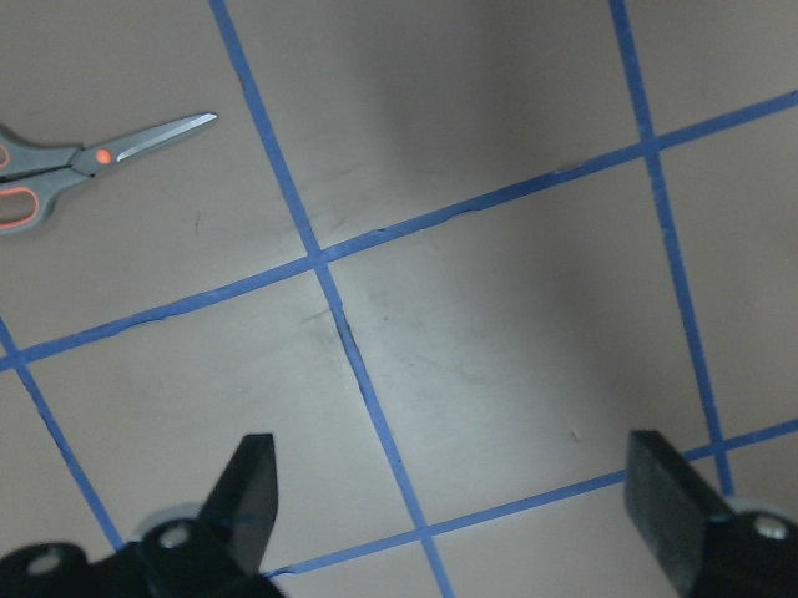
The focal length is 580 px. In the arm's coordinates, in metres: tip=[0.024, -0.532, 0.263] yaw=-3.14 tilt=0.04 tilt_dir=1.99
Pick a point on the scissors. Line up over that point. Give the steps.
Scissors: at (38, 173)
Spot straight below the gripper: (428, 263)
Gap right in the picture ≈ -0.261 m
Gap up in the picture ≈ 0.067 m
Picture right, in the arm's axes = (cos(yaw), sin(yaw)) = (cos(-3.14), sin(-3.14)) = (-1.000, -0.002)
Picture up, in the arm's axes = (-sin(yaw), cos(yaw)) = (0.002, -1.000)
Move = gap right × picture right + gap up × picture up = -0.261 × (-1.000, -0.002) + 0.067 × (0.002, -1.000) = (0.261, -0.066) m
New position = tip + move = (0.024, -0.532) + (0.261, -0.066) = (0.285, -0.598) m
Distance to move = √(0.261² + (-0.066)²) = 0.269 m
Lined up already (within 0.02 m)? 0.269 ≥ 0.02, so no
